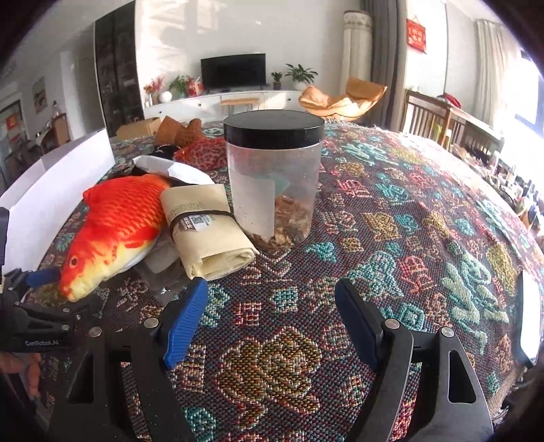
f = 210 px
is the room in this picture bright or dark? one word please bright
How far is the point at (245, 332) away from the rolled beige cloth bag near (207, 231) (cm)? 8.4 cm or so.
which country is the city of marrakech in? marrakech is in morocco.
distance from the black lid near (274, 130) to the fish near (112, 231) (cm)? Roughly 16.0 cm in a straight line.
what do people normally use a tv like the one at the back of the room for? it's normally used for watching shows, movies and other video.
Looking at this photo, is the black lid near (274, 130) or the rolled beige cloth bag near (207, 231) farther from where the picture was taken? The more distant is the rolled beige cloth bag.
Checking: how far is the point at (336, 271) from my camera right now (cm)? Its depth is about 18.5 cm.
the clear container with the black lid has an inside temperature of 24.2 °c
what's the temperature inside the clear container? 24.2 °c
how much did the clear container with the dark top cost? there's no way to tell its price from the photo.
